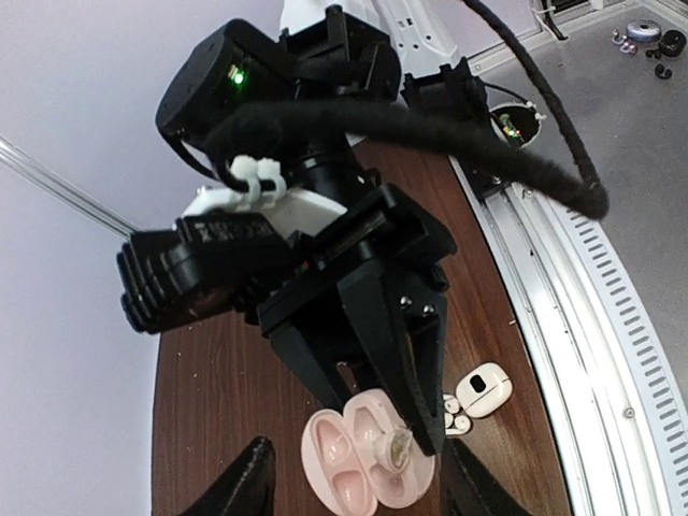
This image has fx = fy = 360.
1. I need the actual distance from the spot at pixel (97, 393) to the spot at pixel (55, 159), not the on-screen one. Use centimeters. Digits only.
52.0
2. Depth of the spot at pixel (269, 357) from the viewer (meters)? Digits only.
0.525
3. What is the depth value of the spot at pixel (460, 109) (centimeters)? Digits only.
37.8
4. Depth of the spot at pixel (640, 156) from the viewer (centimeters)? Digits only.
32.9
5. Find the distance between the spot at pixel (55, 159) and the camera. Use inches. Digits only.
23.5
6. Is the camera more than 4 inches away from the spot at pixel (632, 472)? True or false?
true
